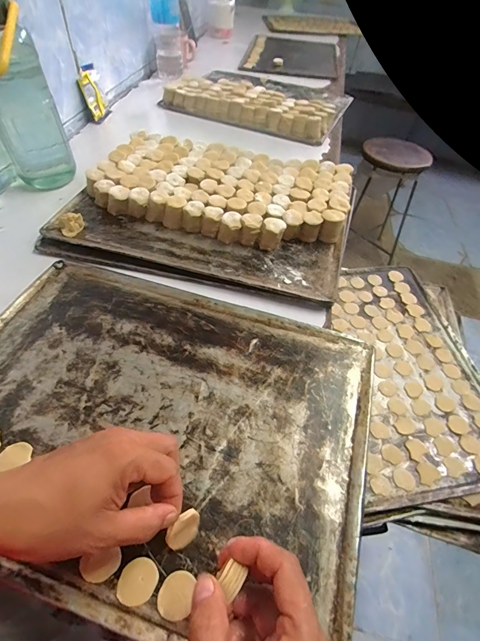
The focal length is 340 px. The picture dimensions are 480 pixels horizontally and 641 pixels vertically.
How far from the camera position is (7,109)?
57.3 centimetres

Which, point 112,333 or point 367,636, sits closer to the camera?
point 112,333

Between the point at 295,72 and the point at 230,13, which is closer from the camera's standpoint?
the point at 295,72

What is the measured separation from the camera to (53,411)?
14.23 inches

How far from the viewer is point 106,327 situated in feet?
1.420

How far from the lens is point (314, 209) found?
21.12 inches

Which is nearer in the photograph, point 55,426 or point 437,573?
point 55,426

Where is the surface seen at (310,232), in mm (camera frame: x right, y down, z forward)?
(114, -141, 539)

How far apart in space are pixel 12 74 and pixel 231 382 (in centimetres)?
62.2

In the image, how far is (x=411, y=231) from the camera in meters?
1.997

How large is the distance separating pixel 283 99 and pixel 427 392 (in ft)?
2.626

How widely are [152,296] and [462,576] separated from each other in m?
1.246

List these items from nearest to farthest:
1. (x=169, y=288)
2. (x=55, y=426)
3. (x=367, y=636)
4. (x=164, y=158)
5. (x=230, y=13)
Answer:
1. (x=55, y=426)
2. (x=169, y=288)
3. (x=164, y=158)
4. (x=367, y=636)
5. (x=230, y=13)

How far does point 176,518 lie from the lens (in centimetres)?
27.4

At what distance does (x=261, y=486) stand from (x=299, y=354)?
0.519ft

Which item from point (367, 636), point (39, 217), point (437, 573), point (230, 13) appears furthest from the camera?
point (230, 13)

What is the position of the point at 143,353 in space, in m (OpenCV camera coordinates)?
(-0.118, 0.040, 0.413)

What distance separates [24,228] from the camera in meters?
0.551

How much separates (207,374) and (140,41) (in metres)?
1.133

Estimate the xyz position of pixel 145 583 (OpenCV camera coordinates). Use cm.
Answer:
(-7.6, 21.0, 26.9)

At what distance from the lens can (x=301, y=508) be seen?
1.008 feet

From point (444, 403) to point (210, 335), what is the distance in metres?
0.423

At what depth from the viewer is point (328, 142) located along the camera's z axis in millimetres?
812
